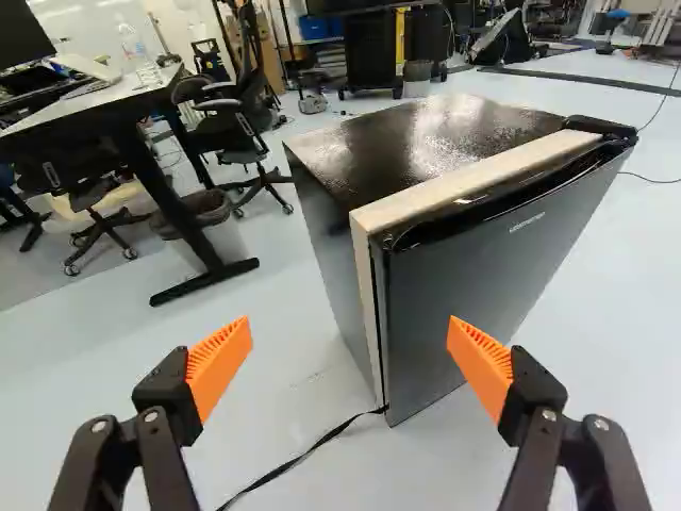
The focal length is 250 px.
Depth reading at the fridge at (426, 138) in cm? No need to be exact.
45 cm.
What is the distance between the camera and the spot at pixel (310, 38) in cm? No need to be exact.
342 cm.
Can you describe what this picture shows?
A gripper with orange fingertips is in front of a small dark fridge standing on a pale floor, with a desk, office chairs and assorted equipment in the background.
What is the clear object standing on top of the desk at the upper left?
It is a clear plastic bottle.
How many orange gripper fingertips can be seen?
There are two orange gripper fingertips.
